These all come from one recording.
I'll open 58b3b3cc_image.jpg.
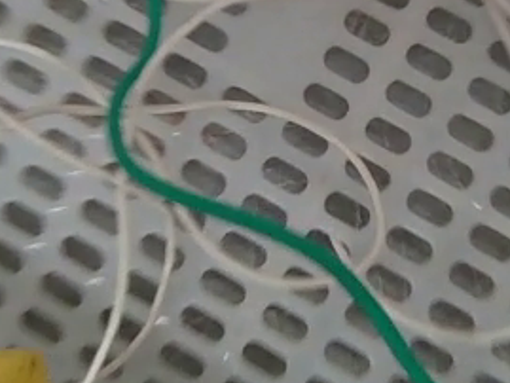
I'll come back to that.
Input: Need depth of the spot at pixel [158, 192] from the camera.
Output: About 170 millimeters.
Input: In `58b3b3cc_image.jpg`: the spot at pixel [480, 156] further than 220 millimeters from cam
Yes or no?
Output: No.
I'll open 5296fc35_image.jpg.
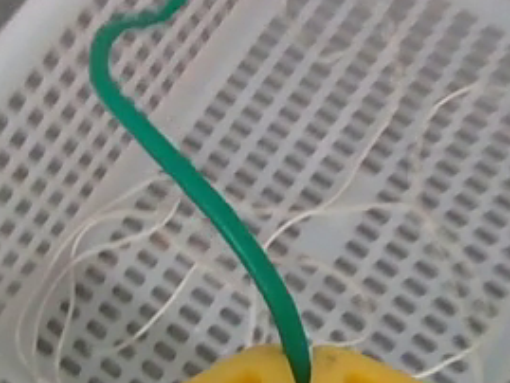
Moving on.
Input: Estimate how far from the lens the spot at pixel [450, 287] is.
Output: About 340 millimeters.
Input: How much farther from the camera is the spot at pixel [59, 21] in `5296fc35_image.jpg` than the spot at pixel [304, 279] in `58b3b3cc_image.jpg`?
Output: 115 millimeters.
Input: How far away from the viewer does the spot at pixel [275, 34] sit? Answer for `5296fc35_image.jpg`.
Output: About 376 millimeters.
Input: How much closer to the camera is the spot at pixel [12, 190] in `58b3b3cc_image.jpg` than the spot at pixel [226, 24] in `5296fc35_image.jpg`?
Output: 194 millimeters.
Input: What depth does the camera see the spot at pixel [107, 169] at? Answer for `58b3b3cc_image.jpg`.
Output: About 171 millimeters.
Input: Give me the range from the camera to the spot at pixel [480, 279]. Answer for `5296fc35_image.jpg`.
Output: About 340 millimeters.
